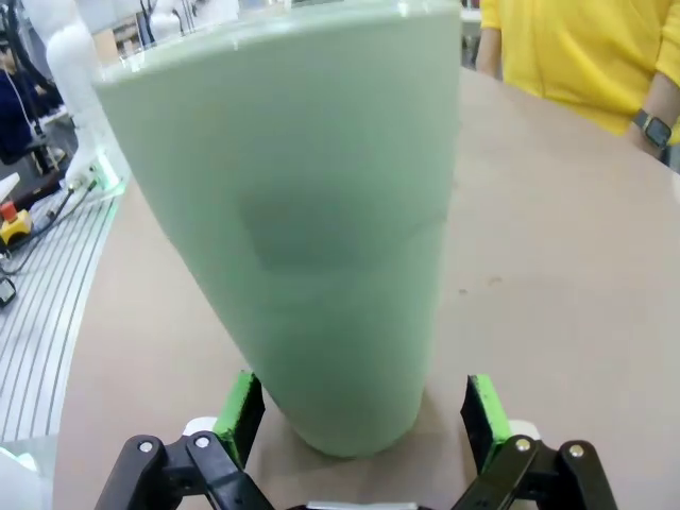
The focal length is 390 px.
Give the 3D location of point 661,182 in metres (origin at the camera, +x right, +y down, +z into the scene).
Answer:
(0.253, -0.066, 0.215)

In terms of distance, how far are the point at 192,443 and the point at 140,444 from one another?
16mm

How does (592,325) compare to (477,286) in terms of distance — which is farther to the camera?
(477,286)

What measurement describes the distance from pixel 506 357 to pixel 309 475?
0.104 m

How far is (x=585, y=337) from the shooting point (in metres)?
0.157

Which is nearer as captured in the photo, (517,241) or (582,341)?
(582,341)

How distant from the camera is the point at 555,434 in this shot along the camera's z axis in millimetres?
130

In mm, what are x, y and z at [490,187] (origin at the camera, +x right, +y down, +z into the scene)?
(117, -60, 270)

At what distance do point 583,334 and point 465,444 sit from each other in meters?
0.080

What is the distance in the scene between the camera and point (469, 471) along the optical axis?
133mm

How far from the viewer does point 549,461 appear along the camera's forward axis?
0.083 m

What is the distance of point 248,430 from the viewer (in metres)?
0.119

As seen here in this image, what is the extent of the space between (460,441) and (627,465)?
0.075m

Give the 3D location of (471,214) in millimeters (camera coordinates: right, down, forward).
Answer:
(95, -37, 254)

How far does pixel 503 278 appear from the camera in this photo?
20.1cm

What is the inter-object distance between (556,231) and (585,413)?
0.403 feet

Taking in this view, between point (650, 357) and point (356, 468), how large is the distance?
14.6 cm

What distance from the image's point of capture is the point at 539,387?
0.486 feet

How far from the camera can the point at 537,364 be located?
0.157 m

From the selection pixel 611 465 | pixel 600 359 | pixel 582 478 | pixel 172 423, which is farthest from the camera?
pixel 172 423

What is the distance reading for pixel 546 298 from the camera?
18.1 cm

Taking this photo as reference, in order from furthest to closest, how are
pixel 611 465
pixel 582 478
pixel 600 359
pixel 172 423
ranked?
pixel 172 423, pixel 600 359, pixel 611 465, pixel 582 478

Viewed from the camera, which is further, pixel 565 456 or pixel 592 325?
pixel 592 325
